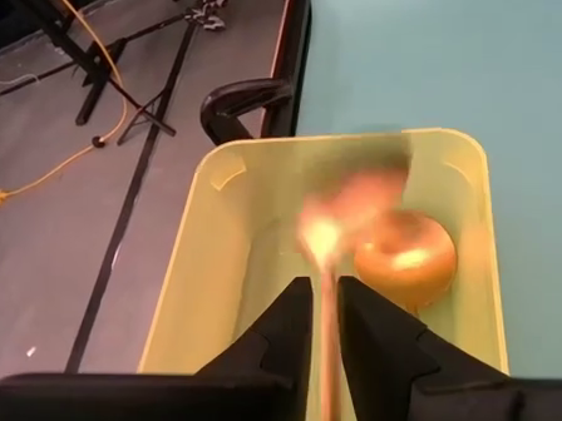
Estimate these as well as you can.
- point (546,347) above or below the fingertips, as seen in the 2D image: Below.
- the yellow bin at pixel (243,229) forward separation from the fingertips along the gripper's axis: 11.5 centimetres.
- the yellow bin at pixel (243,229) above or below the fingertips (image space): Above.
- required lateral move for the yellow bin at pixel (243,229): Left.
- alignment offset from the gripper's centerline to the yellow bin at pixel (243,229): 3.3 centimetres to the left / 2.6 centimetres down.
